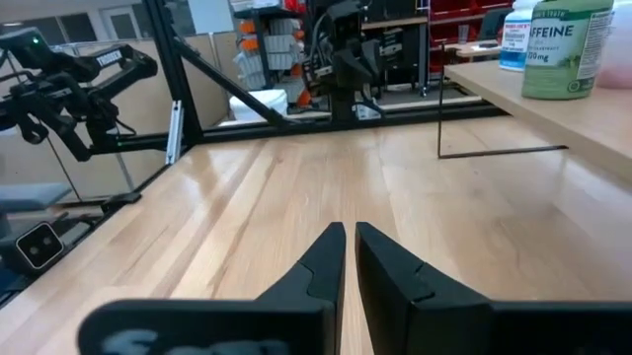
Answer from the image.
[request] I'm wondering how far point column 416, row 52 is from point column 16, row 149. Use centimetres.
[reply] The distance is about 367.3 centimetres.
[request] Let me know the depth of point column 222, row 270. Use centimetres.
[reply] Depth: 34.1 centimetres.
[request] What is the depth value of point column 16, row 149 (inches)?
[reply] 84.9 inches or so.
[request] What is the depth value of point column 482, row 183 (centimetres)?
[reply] Its depth is about 43.6 centimetres.
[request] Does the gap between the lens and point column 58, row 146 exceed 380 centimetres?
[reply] no
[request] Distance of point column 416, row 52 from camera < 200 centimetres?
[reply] no
